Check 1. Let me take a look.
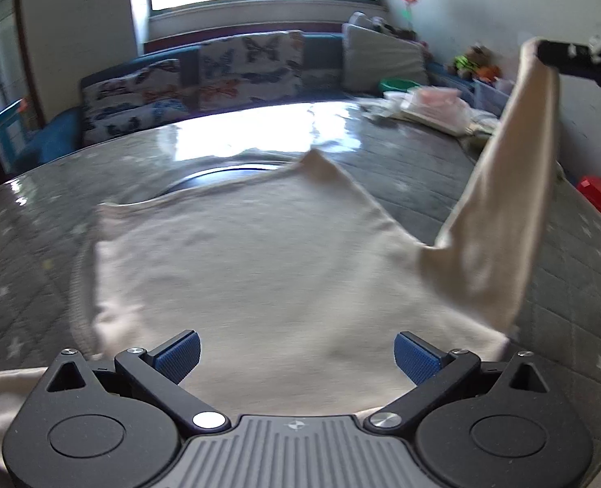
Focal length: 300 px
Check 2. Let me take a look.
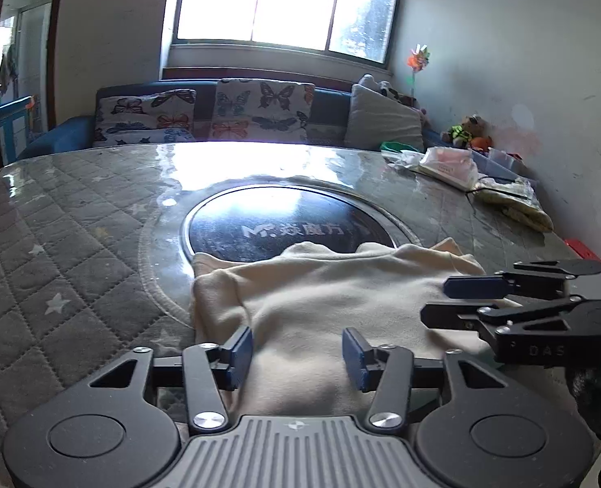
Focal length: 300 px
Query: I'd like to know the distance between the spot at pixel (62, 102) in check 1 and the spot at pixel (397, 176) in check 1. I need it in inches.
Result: 88.2 inches
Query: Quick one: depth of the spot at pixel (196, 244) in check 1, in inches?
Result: 10.9 inches
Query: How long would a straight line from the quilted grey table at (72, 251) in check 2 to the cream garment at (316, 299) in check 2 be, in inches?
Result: 9.6 inches
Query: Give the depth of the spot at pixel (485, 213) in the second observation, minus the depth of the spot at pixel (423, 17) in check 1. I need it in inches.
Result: -52.5 inches
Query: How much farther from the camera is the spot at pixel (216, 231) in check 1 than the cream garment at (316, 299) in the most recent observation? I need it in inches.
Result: 3.3 inches
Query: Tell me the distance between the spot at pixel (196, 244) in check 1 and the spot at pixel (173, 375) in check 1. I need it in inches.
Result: 7.5 inches
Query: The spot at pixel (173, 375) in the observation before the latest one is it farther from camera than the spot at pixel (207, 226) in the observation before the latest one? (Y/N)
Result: N
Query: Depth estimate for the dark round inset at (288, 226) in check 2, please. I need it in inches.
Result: 13.3 inches
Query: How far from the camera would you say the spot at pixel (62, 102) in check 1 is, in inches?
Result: 56.1 inches
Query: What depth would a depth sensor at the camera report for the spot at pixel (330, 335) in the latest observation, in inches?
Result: 7.0 inches
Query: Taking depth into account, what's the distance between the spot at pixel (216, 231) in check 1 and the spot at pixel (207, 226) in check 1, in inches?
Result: 0.6 inches
